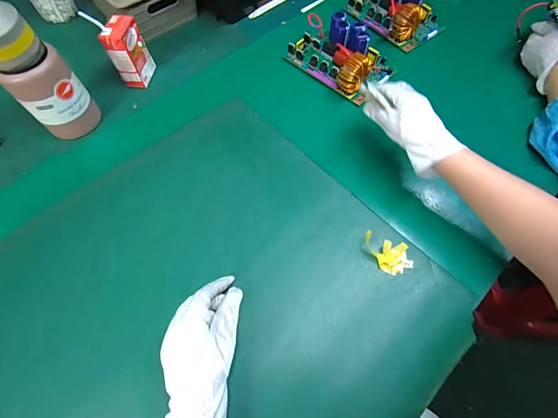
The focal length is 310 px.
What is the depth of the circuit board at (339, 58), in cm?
58.9
